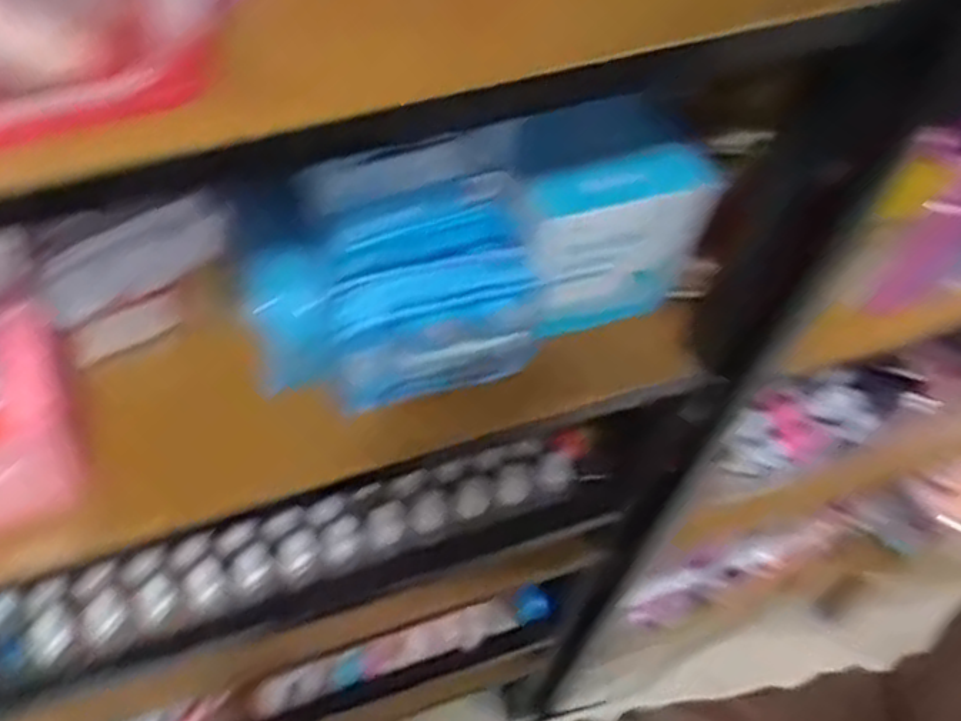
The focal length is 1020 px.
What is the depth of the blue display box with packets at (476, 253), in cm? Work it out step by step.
Edges: (237, 298), (724, 185)
Actual size ≈ 34.8 cm
Apparent size = √((724 − 237)² + (298 − 185)²) = 500 px
Distance = focal length × actual size ÷ apparent size = 1020 × 34.8 ÷ 500 = 71.0 cm
